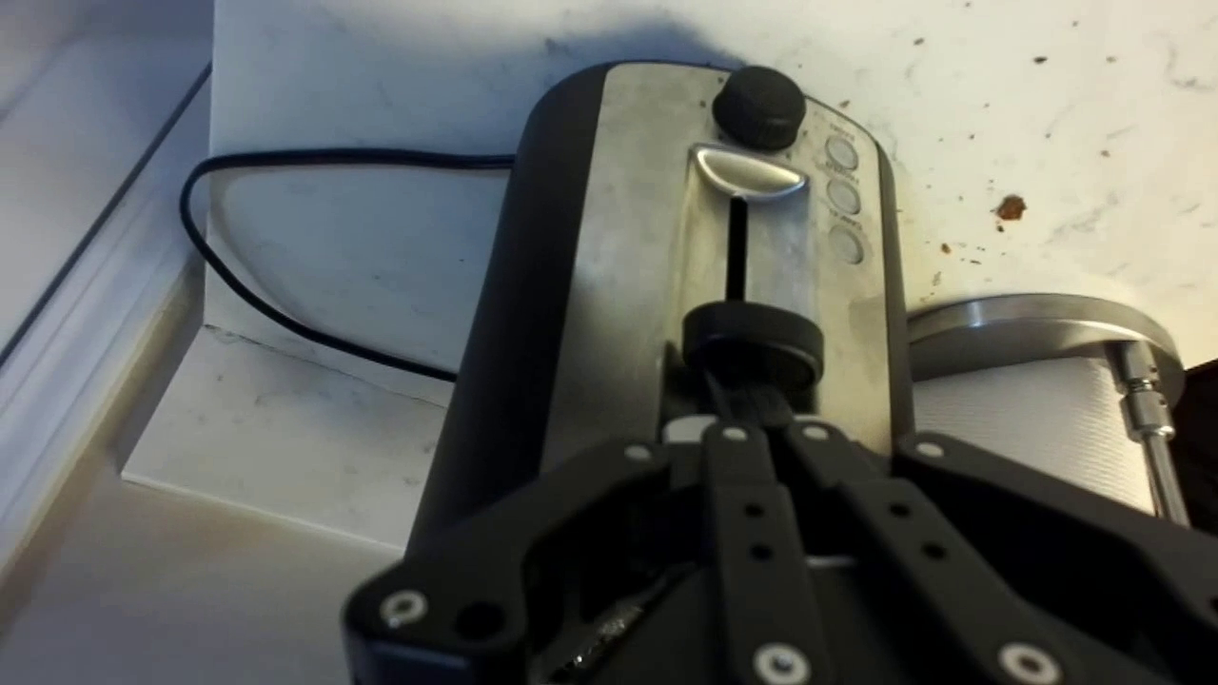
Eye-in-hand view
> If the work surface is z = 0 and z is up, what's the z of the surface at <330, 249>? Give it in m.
Its height is 0.000 m.
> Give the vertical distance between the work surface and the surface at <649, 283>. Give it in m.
It's 0.111 m up.
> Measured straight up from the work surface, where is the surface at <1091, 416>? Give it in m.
It's 0.048 m up.
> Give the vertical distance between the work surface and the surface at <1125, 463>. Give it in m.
Its height is 0.073 m.
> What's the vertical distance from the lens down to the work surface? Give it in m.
The camera is at 0.230 m.
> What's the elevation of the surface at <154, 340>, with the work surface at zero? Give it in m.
Its height is 0.017 m.
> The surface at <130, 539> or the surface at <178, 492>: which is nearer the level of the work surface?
It's the surface at <178, 492>.
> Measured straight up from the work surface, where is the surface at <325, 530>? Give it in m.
Its height is 0.109 m.
